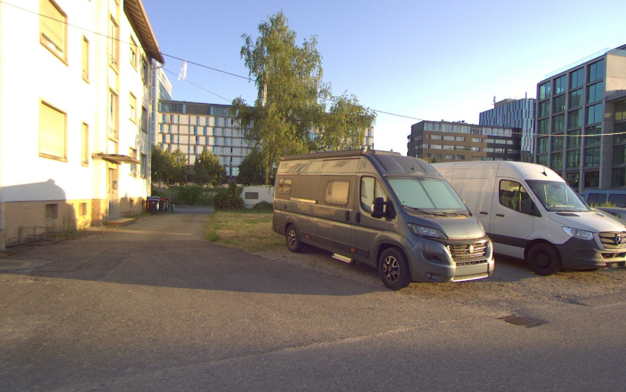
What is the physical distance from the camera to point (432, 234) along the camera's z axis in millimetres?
6159

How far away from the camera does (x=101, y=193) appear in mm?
14420

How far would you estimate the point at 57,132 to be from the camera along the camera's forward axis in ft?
37.3

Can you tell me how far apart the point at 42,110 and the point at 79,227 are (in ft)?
11.9

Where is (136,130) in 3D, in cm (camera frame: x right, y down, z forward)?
(-1002, -355, 2168)

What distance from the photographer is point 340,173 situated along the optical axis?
26.7 ft

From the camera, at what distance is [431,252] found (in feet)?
20.2

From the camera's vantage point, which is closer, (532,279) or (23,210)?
(532,279)

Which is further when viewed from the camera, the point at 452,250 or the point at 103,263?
the point at 103,263

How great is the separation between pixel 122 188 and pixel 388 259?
16280 mm

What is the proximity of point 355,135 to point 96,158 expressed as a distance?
1508 centimetres

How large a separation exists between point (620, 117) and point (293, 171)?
70.5 metres

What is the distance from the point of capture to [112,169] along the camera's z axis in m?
16.1

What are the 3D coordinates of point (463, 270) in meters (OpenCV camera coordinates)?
(2.51, 1.19, 6.13)

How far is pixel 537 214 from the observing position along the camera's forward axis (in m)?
8.21

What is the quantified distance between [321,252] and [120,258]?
14.9ft

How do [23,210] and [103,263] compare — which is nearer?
[103,263]

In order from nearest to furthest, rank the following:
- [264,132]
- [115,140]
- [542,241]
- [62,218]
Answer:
[542,241] → [62,218] → [115,140] → [264,132]

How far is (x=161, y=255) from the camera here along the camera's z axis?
26.1ft

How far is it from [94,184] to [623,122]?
70875 millimetres

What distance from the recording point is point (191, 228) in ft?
44.2

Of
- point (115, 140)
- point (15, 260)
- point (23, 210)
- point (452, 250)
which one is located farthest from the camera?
point (115, 140)

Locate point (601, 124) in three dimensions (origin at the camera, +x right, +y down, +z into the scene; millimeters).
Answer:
(47470, -11267, 60068)
